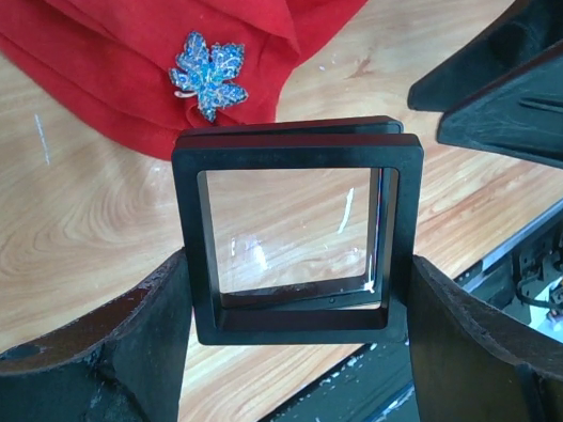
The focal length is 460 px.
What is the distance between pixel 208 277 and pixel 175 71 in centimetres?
13.6

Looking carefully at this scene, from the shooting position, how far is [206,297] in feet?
0.456

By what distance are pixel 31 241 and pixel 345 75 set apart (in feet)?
0.697

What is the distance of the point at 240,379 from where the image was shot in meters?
0.299

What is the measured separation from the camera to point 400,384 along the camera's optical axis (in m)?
0.392

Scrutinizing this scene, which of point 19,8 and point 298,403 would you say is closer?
point 19,8

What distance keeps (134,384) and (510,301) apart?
484 mm

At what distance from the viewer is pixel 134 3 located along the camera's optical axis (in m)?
0.203

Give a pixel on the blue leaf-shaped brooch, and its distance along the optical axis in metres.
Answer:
[207, 74], 0.234 metres

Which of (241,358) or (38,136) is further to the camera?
(241,358)

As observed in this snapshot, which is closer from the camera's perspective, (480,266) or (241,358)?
(241,358)

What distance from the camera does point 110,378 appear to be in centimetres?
7.4

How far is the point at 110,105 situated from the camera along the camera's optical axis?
22.4 centimetres

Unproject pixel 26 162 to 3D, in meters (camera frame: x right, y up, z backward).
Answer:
(-0.116, 0.022, -0.215)

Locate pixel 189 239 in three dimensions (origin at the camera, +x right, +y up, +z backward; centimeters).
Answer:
(-2.6, -0.8, -13.4)

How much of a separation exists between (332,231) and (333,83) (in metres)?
0.101

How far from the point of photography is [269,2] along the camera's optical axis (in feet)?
0.770

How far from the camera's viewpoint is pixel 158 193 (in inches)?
9.90
